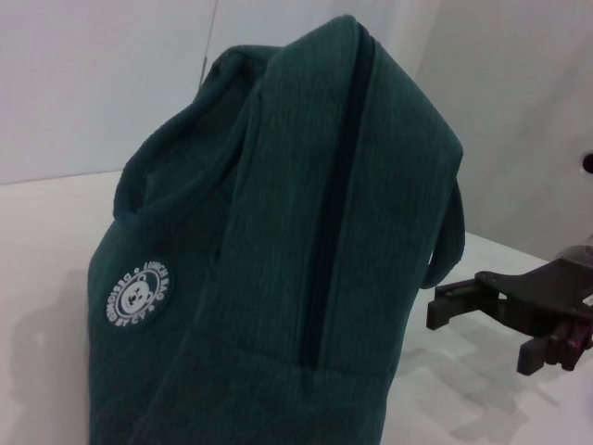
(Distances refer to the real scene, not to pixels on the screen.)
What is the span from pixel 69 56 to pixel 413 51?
40.94 inches

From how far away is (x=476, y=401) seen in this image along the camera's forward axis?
1.294 feet

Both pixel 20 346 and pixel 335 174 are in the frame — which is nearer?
pixel 335 174

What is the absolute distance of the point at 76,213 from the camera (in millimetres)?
508

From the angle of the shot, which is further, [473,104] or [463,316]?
[473,104]

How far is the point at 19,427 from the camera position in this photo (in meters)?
0.262

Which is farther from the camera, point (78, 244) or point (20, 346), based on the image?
point (78, 244)

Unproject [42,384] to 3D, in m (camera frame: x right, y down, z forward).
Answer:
(-0.128, 0.082, 0.293)

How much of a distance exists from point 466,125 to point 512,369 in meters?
1.108

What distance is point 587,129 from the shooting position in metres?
1.389

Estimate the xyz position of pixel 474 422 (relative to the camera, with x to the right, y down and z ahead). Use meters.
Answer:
(0.119, 0.128, 0.370)

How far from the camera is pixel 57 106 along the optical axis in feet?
1.772

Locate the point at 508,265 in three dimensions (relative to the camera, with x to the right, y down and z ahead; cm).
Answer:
(28.7, 5.4, 75.1)

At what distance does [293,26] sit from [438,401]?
2.087 feet

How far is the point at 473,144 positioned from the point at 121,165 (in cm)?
106.4

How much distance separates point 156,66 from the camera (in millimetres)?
632

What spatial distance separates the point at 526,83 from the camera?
1402 mm

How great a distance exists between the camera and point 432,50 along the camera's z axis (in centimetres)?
144.9

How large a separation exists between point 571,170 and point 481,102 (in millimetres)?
278

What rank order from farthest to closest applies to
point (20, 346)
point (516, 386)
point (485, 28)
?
point (485, 28) > point (516, 386) > point (20, 346)

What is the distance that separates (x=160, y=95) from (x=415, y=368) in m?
0.430

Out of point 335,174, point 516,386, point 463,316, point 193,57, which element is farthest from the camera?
point 193,57

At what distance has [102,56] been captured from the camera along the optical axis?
1.840ft
